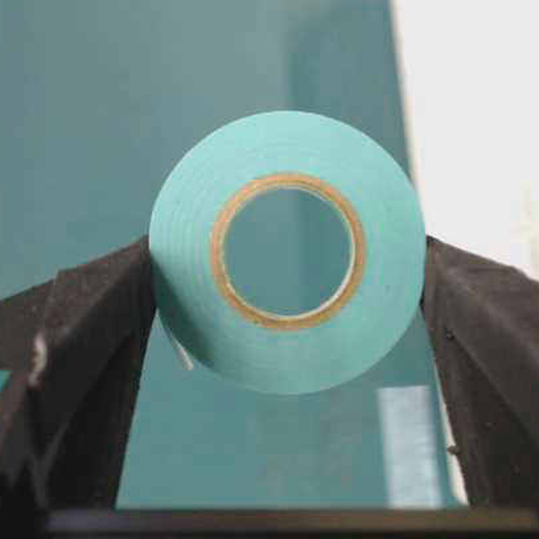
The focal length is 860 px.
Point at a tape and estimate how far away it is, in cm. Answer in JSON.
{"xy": [313, 350], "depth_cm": 15.2}
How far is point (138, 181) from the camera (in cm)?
34.1
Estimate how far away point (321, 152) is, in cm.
15.1
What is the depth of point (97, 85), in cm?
35.1
